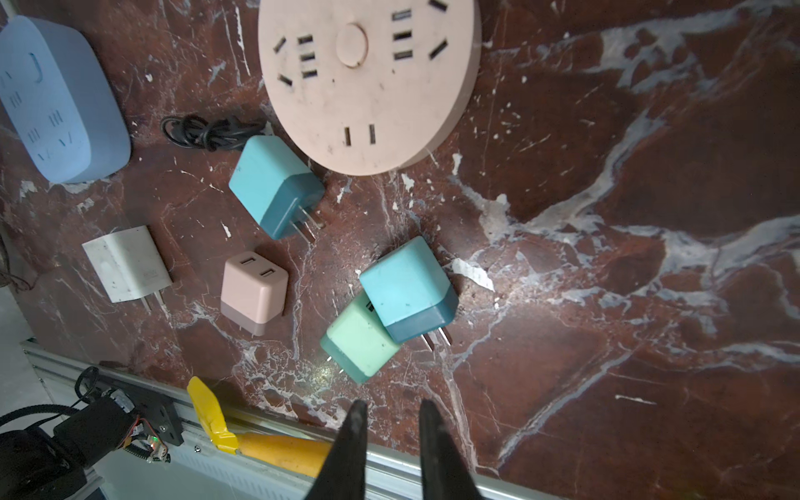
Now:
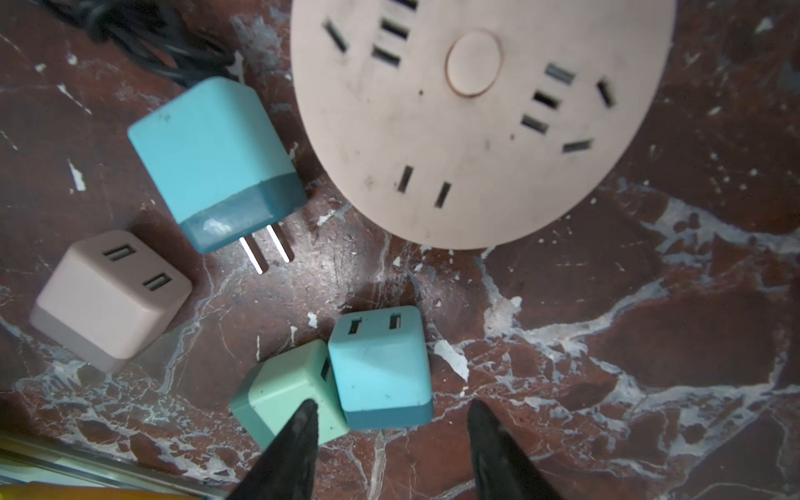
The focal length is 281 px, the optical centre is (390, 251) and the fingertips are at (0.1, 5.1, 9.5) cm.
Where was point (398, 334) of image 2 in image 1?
[397, 252]
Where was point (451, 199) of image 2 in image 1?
[378, 133]
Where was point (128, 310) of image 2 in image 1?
[256, 290]
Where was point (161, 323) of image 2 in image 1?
[276, 298]
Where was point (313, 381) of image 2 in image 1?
[361, 311]
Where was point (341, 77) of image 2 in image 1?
[294, 99]
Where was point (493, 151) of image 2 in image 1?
[387, 87]
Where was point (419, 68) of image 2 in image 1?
[326, 68]
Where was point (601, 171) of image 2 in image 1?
[465, 54]
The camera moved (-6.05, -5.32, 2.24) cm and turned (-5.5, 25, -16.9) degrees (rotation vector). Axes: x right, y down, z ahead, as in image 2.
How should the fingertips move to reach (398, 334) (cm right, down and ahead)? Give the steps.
Match in image 1: (397, 252)
Lens distortion: small
With the camera's turn undone = (397, 252) rotated by (5.5, -25, 16.9) degrees = (273, 207)
Disparity in y = 207 - 334 = -127 px
Pixels from centre = 207 - 251 = -44 px
Depth = (focal length * move down - pixels from centre * move ahead) / disparity = (281 * (-5.32) - (-44) * 2.24) / (-127) = (-1494.92 - (-98.56)) / (-127) = -1396.36 / (-127) = 11.0 cm
Right of the camera ~ 0.3 cm
Down from the camera ~ 3.0 cm
From the fingertips = (right, down, depth) - fingertips = (0.3, 3.0, 11.0) - (0.1, 5.1, 9.5) = (0.2, -2.1, 1.5) cm
Between the fingers? no
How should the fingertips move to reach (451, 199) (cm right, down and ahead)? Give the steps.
Match in image 1: (378, 133)
Lens distortion: small
With the camera's turn undone = (378, 133) rotated by (5.5, -25, 16.9) degrees = (289, 69)
Disparity in x = 289 - 451 = -162 px
Pixels from centre = 289 - 390 = -101 px
Depth = (focal length * move right - pixels from centre * move ahead) / disparity = (281 * (-6.05) - (-101) * 2.24) / (-162) = (-1700.05 - (-226.24)) / (-162) = -1473.81 / (-162) = 9.1 cm
Right of the camera = (x - centre x) * depth / focal length = (451 - 390) * 9.1 / 281 = 2.0 cm
Down from the camera = (y - centre y) * depth / focal length = (199 - 251) * 9.1 / 281 = -1.7 cm
From the fingertips = (right, down, depth) - fingertips = (2.0, -1.7, 9.1) - (0.1, 5.1, 9.5) = (1.9, -6.8, -0.4) cm
Between the fingers? no
